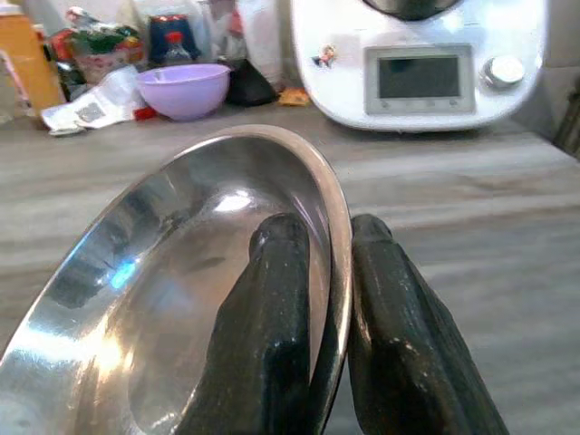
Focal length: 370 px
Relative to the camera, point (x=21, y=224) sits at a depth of 315 mm.
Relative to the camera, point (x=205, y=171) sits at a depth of 171 mm.
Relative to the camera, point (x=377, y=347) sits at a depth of 61 mm.
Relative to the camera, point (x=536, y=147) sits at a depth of 417 mm.
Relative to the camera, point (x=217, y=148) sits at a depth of 158 mm.
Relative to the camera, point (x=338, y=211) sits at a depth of 92 mm.
